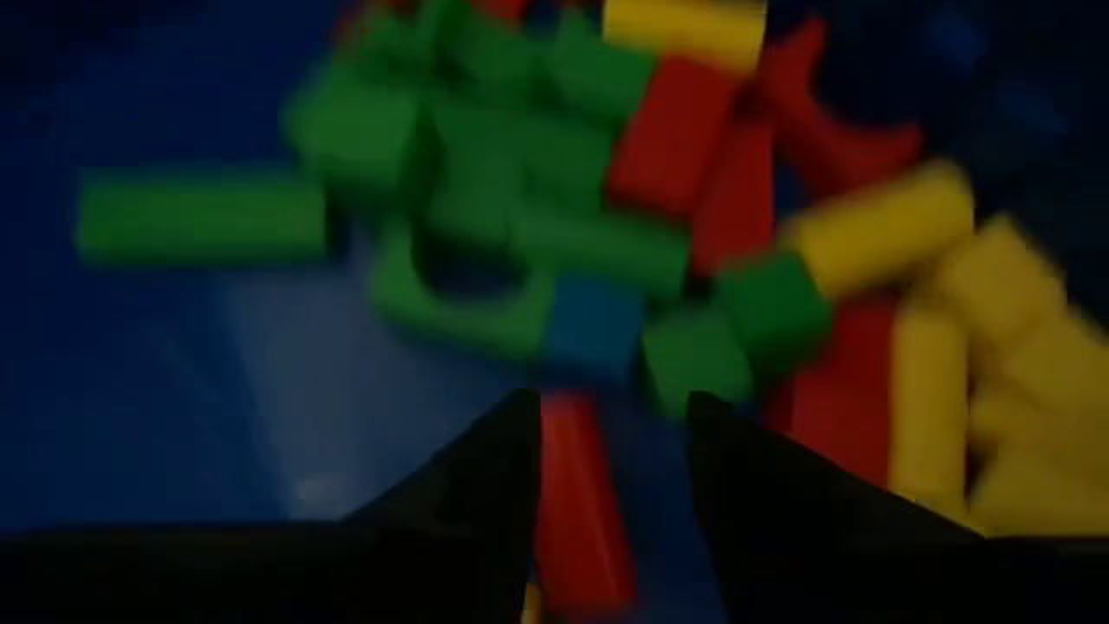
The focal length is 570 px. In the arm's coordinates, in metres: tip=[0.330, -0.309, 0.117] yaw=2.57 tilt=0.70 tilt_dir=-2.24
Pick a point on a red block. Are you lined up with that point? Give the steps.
Red block: pixel (581, 505)
Where the gripper would land if lowered straight down: (581, 442)
Offset right in the image ≈ -0.001 m
Offset up in the image ≈ -0.017 m
Image right, in the arm's axes = (cos(yaw), sin(yaw)) = (cos(2.57), sin(2.57)) = (-0.841, 0.541)
Image up, in the arm's axes = (-sin(yaw), cos(yaw)) = (-0.541, -0.841)
Move = offset right * image right + offset up * image up = -0.001 * (-0.841, 0.541) + (-0.017) * (-0.541, -0.841) = (0.010, 0.014) m
Target = tip + move = (0.330, -0.309) + (0.010, 0.014) = (0.340, -0.295) m
Distance to move = sqrt(0.010^2 + 0.014^2) = 0.017 m
Lined up (within 0.02 m)? 0.017 < 0.02, so yes
